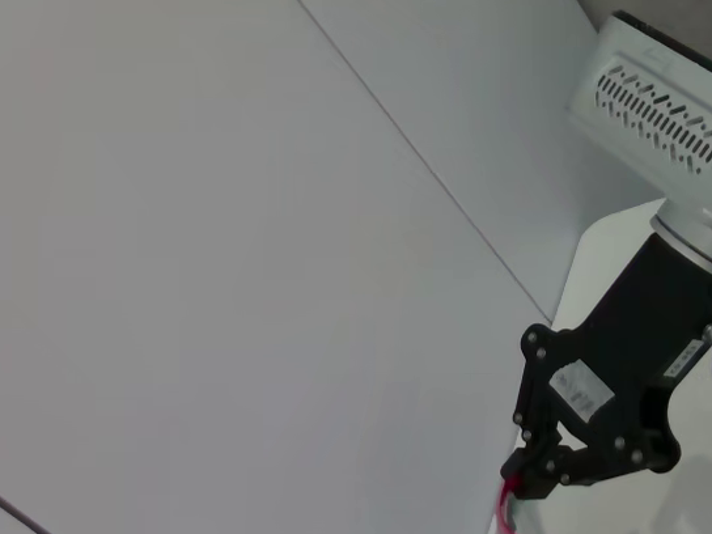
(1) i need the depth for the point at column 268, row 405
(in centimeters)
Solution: 48.0
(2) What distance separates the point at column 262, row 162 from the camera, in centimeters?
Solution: 52.6
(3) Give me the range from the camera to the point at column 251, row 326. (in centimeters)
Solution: 48.5
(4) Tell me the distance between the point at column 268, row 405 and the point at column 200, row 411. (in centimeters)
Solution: 5.0
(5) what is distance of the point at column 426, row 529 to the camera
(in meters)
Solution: 0.552
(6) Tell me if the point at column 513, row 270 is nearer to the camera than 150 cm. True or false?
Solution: true
